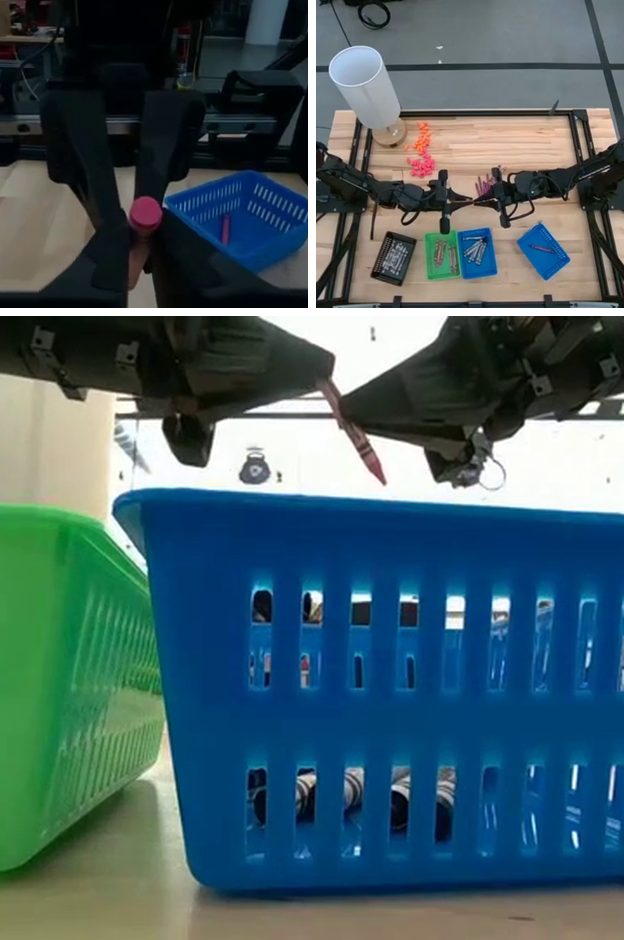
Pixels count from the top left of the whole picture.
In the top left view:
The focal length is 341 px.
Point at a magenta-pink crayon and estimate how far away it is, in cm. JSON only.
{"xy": [146, 215], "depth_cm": 9.2}
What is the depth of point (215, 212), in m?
0.44
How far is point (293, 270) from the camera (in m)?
0.37
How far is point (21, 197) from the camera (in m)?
0.49
